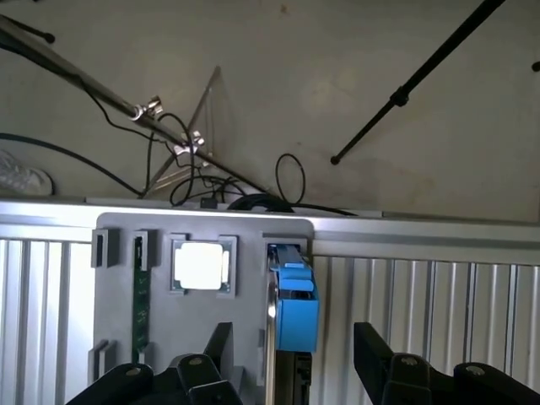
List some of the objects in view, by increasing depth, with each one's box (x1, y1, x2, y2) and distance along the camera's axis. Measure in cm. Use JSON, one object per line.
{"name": "blue plastic connector", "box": [270, 245, 319, 353], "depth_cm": 16.3}
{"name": "metal light stand", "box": [0, 16, 268, 192], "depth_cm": 25.5}
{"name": "green circuit board", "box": [132, 237, 151, 363], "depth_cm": 30.2}
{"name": "white square chip", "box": [174, 242, 229, 290], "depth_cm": 30.3}
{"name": "metal light stand", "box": [331, 0, 505, 165], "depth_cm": 70.6}
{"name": "white shoe", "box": [0, 149, 54, 196], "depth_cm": 106.3}
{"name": "black cable", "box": [228, 193, 294, 213], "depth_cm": 107.1}
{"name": "black cable", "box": [213, 176, 246, 203], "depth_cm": 111.4}
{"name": "black tripod leg", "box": [331, 100, 395, 165], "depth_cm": 115.0}
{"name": "black tripod leg", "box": [0, 14, 56, 44], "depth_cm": 116.8}

